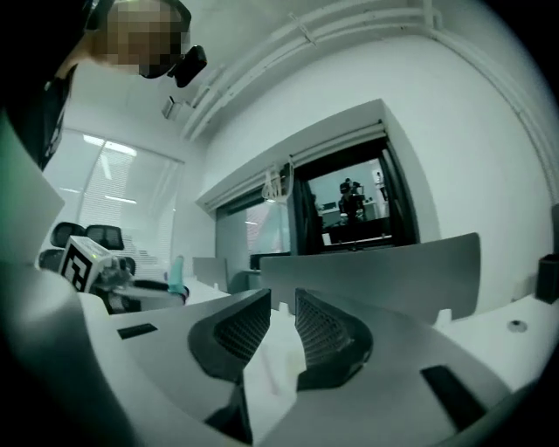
farther of point <272, 102> and point <240, 213> - point <240, 213>
farther from viewpoint point <203, 167> vs point <225, 258> - point <203, 167>
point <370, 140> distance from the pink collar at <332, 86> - not in frame
